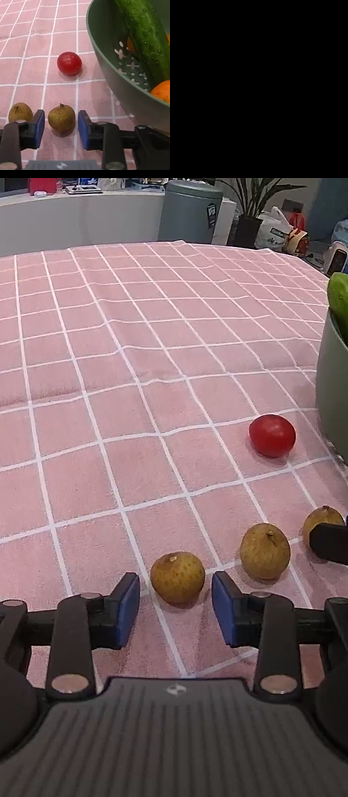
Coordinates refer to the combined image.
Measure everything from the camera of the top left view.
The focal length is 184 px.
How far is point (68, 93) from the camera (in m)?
0.207
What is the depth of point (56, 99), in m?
0.205
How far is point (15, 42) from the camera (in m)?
0.286
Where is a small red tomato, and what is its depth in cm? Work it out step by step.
Pixel: (69, 63)
Edges: (56, 64), (82, 64)
Size in pixels = 82 - 56 = 26 px
True size ≈ 3.0 cm
Distance = focal length · true size / size in pixels = 184 · 3.0 / 26 = 21.2 cm
